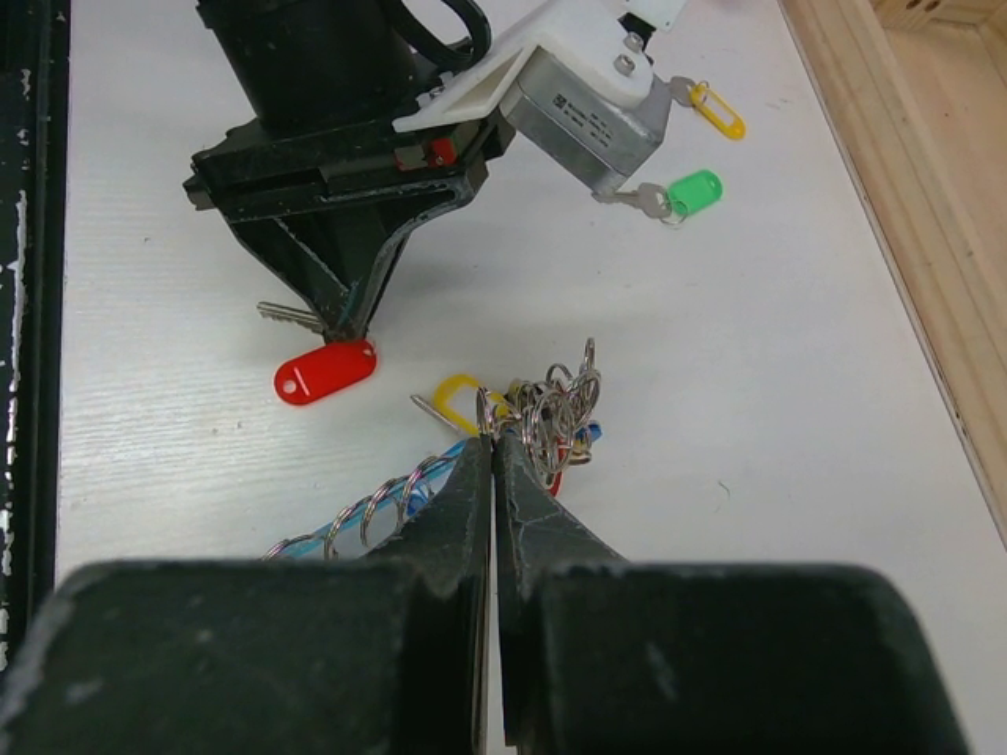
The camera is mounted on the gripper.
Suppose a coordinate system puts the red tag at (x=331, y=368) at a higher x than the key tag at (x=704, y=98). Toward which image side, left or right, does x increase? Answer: left
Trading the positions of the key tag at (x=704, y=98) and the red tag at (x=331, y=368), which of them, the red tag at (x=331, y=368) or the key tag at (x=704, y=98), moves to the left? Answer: the key tag
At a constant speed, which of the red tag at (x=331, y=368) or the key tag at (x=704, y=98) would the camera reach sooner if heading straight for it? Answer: the red tag
